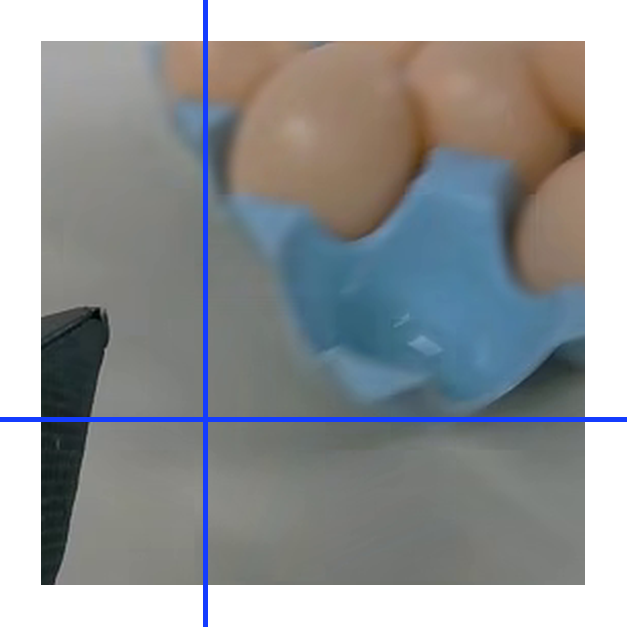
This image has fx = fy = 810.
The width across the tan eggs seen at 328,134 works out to 1.6 in.
